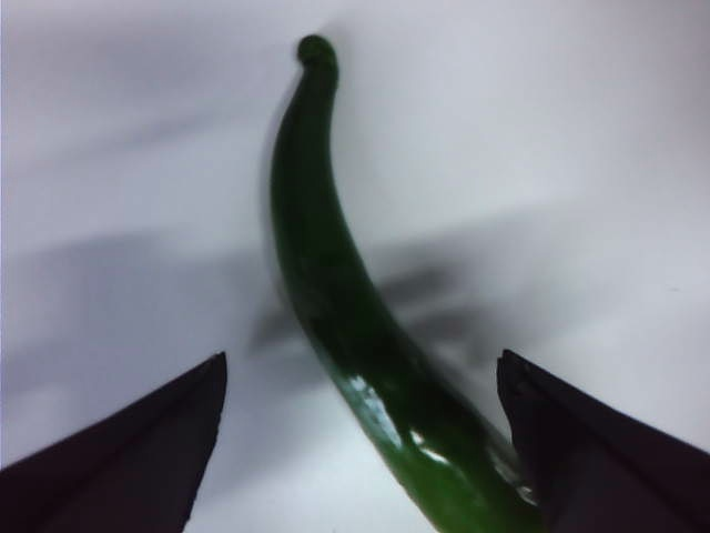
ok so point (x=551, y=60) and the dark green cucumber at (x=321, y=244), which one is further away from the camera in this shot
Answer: Point (x=551, y=60) is farther.
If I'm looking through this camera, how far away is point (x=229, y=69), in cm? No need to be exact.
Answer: It's 16 cm away.
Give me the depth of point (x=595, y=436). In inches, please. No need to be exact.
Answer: Around 3 in.
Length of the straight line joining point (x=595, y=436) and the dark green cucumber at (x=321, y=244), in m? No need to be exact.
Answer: Roughly 0.08 m in a straight line.
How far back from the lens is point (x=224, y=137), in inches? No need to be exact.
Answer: 6 in from the camera.
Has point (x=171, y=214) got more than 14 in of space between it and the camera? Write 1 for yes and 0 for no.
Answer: 0
